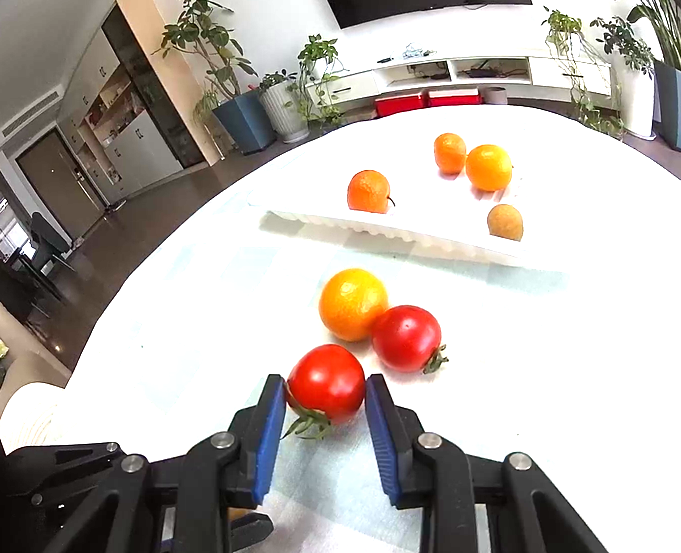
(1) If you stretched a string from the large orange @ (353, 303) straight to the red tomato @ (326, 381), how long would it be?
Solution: The distance is about 5.1 cm.
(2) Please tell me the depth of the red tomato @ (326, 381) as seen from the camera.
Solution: Depth: 10.7 cm.
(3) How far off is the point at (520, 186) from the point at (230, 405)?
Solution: They're about 27.0 cm apart.
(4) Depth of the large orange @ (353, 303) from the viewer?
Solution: It's about 15.0 cm away.
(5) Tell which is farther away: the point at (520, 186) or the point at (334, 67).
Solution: My answer is the point at (334, 67).
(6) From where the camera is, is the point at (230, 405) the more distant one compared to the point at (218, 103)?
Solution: No
